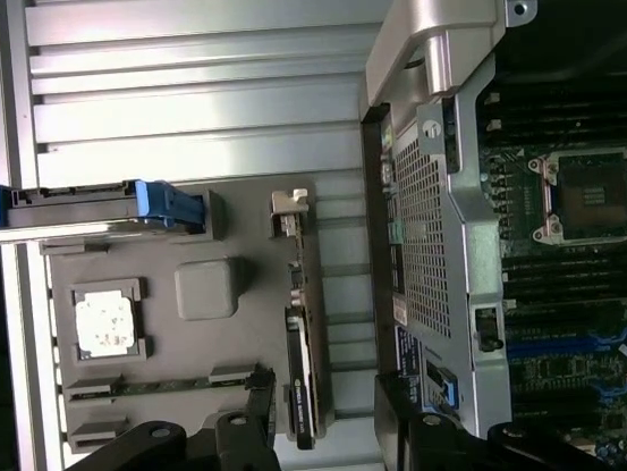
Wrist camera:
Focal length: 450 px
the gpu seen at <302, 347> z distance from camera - 28cm
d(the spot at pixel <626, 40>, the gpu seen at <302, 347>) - 28cm
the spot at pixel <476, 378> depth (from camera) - 20cm
